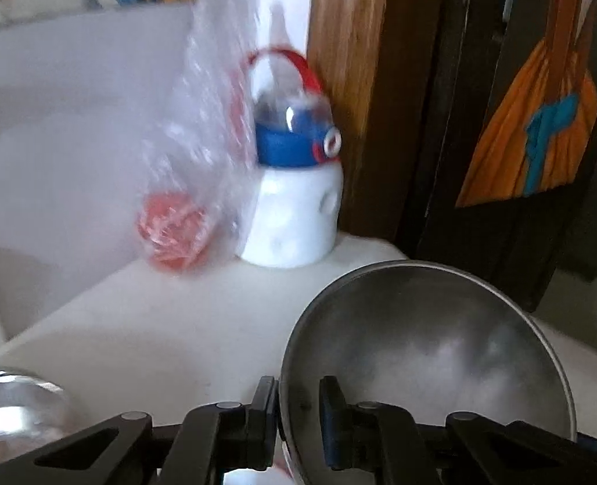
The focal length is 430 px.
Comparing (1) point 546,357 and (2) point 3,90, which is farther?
(2) point 3,90

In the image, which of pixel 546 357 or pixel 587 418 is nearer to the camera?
pixel 546 357

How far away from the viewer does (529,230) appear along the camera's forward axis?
1025mm

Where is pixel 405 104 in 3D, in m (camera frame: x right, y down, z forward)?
(0.137, -0.180, 0.529)

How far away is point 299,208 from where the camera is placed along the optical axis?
0.376 meters

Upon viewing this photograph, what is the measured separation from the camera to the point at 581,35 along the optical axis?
0.732m

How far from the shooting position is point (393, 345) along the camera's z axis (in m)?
0.162

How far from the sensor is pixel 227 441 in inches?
3.53

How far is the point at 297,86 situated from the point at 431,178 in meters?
0.357

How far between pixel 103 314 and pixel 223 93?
0.207 m

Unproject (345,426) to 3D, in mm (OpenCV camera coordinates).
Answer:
(11, 44, 98)

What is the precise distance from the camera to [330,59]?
422mm

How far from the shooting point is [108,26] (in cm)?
29.6

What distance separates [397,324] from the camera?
16.3 cm

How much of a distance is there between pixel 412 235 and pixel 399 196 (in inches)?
4.07

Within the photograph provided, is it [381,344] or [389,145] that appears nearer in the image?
[381,344]

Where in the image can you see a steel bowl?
(439, 347)

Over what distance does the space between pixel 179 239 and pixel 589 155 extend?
47.44 inches
